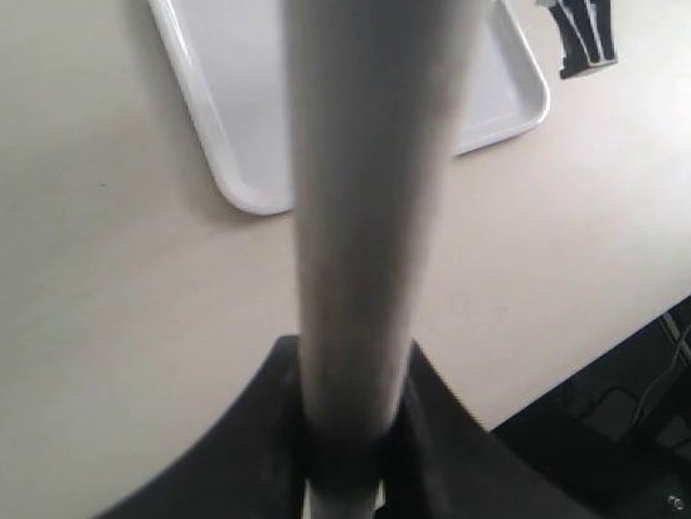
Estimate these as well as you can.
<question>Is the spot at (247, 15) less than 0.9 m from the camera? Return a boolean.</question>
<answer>True</answer>
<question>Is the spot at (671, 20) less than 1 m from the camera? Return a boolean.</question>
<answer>True</answer>
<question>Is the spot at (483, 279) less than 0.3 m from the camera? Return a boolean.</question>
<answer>False</answer>
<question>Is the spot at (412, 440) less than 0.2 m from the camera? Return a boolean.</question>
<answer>True</answer>
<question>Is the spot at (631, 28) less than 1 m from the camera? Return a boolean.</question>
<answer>True</answer>
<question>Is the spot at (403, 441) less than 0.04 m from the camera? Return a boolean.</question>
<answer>False</answer>
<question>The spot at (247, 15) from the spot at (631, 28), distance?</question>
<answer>They're about 0.315 m apart.</answer>
